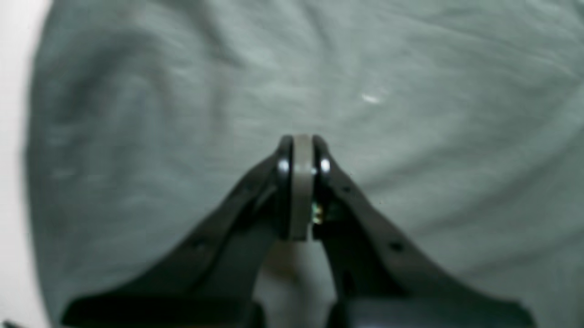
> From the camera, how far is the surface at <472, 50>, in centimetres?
approximately 18.0 cm
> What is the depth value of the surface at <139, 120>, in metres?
approximately 0.154 m
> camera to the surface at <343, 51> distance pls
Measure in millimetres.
approximately 170 mm
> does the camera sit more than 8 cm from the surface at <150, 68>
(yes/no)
yes
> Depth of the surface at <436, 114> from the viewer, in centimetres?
approximately 16.8 cm
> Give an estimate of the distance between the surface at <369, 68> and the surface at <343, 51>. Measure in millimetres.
approximately 21 mm
